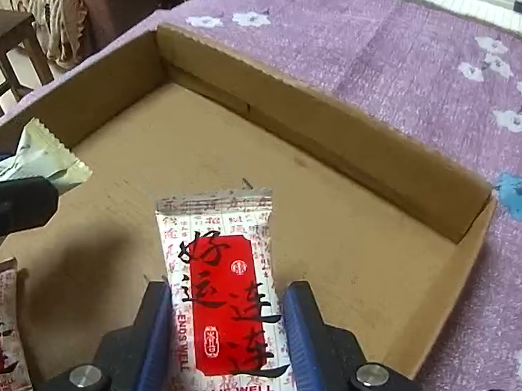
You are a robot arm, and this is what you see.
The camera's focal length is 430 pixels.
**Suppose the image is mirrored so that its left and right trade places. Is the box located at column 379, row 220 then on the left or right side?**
left

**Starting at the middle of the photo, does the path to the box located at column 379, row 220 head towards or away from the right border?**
towards

